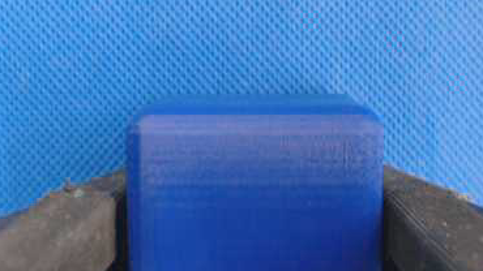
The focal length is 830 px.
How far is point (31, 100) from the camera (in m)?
0.173
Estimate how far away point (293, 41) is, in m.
0.172
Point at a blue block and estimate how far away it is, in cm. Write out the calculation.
Pixel: (256, 192)
Edges: (128, 223), (380, 223)
Apparent size = 380 - 128 = 252 px
Real size ~ 4.0 cm
Depth = focal length * real size / apparent size = 830 * 4.0 / 252 = 13.2 cm
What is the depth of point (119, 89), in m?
0.173
